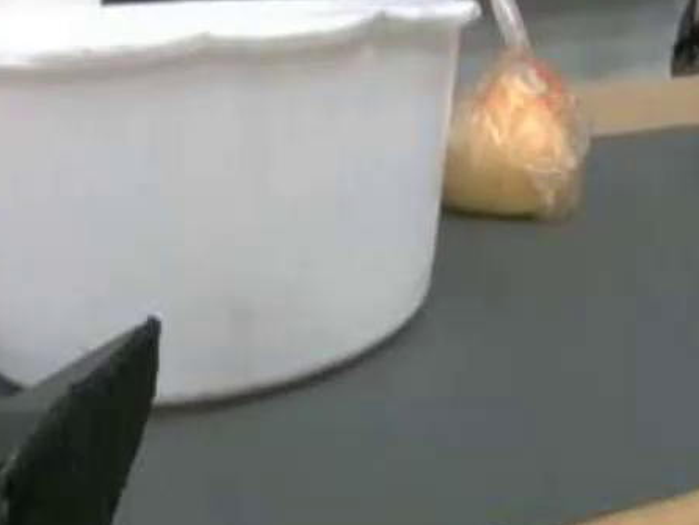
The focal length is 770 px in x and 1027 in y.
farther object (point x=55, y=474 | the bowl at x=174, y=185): the bowl at x=174, y=185
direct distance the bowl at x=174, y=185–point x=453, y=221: 23.6 cm
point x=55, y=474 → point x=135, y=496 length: 14.0 cm
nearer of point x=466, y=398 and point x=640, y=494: point x=640, y=494
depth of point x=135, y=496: 22.9 cm
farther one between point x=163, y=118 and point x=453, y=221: point x=453, y=221
